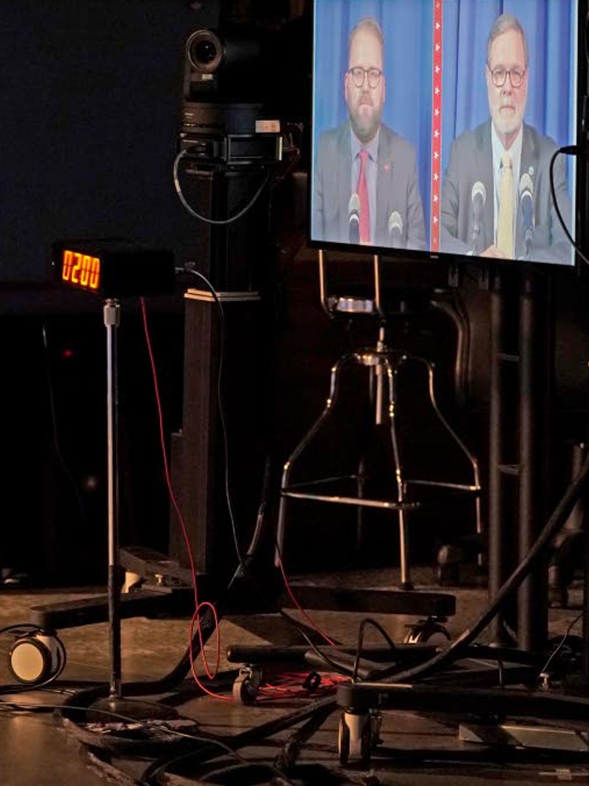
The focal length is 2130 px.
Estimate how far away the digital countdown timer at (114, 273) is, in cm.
457.4
